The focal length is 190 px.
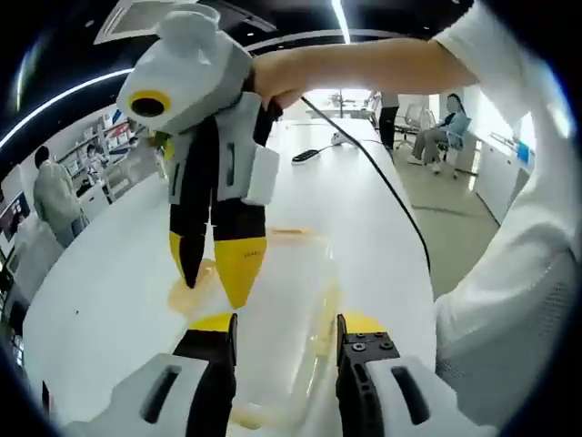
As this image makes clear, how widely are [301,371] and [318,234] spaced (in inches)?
8.07

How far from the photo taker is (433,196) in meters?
1.613

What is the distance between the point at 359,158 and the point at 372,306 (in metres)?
0.493

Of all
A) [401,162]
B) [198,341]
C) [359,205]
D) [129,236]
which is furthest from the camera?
[401,162]

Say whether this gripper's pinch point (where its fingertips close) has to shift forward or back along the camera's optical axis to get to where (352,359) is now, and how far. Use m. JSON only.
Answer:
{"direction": "back", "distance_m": 0.065}

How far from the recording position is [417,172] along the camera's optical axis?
6.795 ft

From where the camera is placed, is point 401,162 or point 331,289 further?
point 401,162

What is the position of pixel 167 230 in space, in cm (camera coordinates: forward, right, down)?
(37.9, -27.8, 1.3)

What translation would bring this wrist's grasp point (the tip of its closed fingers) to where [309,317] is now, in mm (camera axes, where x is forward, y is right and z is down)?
(70, 25, 51)

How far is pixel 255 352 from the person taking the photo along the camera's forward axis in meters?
0.167

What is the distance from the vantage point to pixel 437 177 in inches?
75.40

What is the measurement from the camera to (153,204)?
527 mm

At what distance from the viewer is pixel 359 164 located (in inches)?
20.48

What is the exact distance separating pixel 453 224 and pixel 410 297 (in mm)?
1691

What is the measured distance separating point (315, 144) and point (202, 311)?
28.74 inches

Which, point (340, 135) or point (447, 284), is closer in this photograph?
point (340, 135)

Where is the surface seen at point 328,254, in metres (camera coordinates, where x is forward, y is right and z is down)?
(0.266, 0.056, 0.042)

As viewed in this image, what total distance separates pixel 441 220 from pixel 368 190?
1499 millimetres

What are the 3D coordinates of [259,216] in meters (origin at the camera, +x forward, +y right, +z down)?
(0.118, -0.018, -0.005)

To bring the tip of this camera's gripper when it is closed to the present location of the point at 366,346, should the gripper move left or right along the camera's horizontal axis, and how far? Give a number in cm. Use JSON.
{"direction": "right", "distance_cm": 3.6}

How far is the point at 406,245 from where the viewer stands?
252 millimetres

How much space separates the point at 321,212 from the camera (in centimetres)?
35.0

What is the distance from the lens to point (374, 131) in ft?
2.941

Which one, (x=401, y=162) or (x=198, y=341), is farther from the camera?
(x=401, y=162)

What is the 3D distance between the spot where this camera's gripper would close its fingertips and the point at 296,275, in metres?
0.123

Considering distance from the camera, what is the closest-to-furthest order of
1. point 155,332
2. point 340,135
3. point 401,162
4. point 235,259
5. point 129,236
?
point 235,259 → point 155,332 → point 129,236 → point 340,135 → point 401,162

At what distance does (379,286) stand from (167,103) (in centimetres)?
26.6
